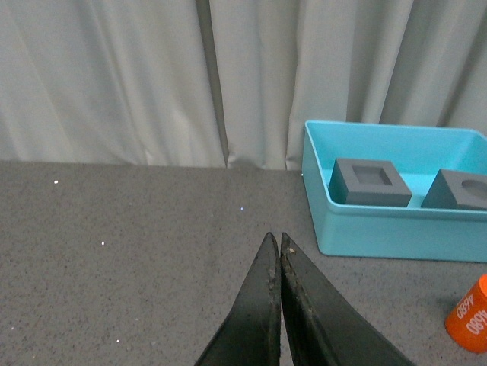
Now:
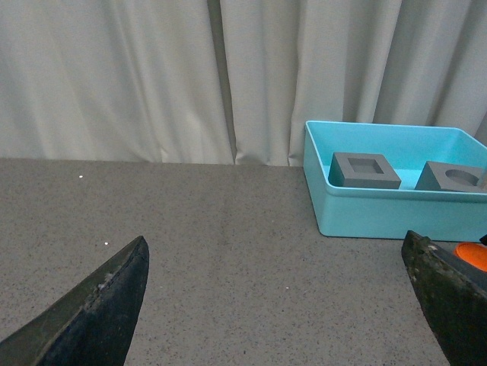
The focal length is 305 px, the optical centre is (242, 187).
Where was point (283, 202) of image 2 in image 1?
[279, 213]
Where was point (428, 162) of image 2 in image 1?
[441, 171]
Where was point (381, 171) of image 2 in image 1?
[389, 183]
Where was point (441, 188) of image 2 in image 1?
[458, 204]
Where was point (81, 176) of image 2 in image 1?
[56, 181]
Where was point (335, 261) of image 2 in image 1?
[337, 287]
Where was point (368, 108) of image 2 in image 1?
[375, 106]
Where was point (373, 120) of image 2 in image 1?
[380, 119]
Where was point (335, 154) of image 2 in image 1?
[337, 161]
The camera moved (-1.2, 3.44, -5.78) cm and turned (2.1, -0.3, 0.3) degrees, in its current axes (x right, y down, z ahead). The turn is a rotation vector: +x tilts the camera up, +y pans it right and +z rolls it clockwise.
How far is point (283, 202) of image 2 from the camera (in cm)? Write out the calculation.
In image 1: (279, 213)
Lens distortion: small
Corrected for the turn = (279, 213) rotated by (-2.1, 0.3, -0.3) degrees = (281, 224)
Shift in y = 224 - 202 = 22 px
Pixels from centre = 224 - 187 = 37 px
Depth = (focal length * move down - pixels from centre * move ahead) / shift = (305 * 3.44 - 37 * (-5.78)) / 22 = (1049.2 - (-213.86)) / 22 = 1263.06 / 22 = 57.4 cm
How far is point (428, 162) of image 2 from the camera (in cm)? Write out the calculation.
In image 1: (441, 171)
Lens distortion: small
Corrected for the turn = (441, 171) rotated by (-2.1, 0.3, -0.3) degrees = (443, 181)
Shift in y = 181 - 162 = 19 px
Pixels from centre = 181 - 187 = -6 px
Depth = (focal length * move down - pixels from centre * move ahead) / shift = (305 * 3.44 - (-6) * (-5.78)) / 19 = (1049.2 - 34.68) / 19 = 1014.52 / 19 = 53.4 cm
